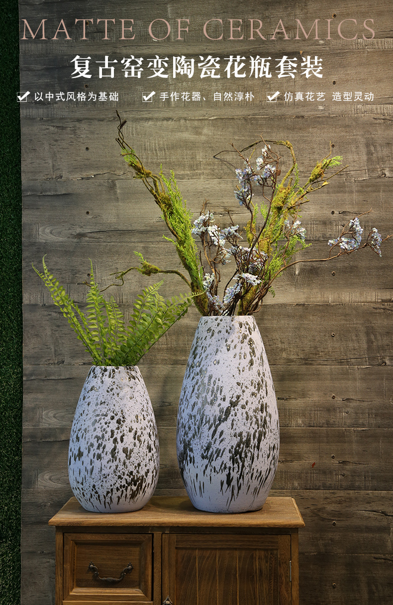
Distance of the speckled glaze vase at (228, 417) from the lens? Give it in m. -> 1.55 m
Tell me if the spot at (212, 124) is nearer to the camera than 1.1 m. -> no
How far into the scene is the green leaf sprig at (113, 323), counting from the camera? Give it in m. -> 1.68 m
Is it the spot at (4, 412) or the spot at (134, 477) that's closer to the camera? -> the spot at (134, 477)
